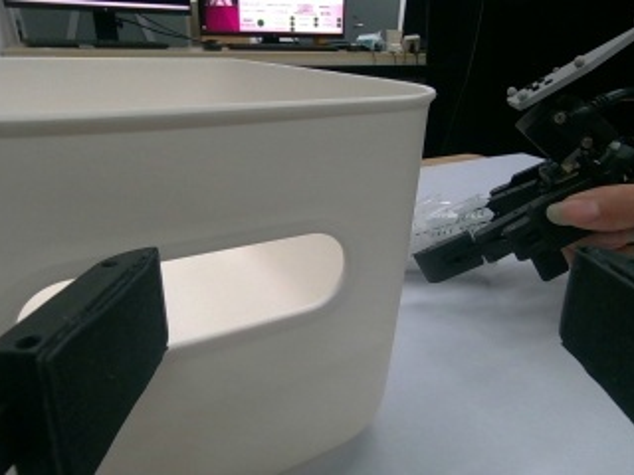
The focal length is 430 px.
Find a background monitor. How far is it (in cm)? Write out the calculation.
Position in the image: (256, 24)
Endpoints: (201, 20), (343, 20)
Span in pixels = 343 − 201 = 142 px
Actual span ≈ 58.8 cm
Distance from the camera = focal length × actual span / span in pixels = 430 × 58.8 / 142 = 178.1 cm
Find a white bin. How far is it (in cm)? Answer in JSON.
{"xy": [76, 161], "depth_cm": 9.0}
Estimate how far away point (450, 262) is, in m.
0.289
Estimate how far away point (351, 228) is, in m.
0.136
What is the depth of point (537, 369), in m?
0.237
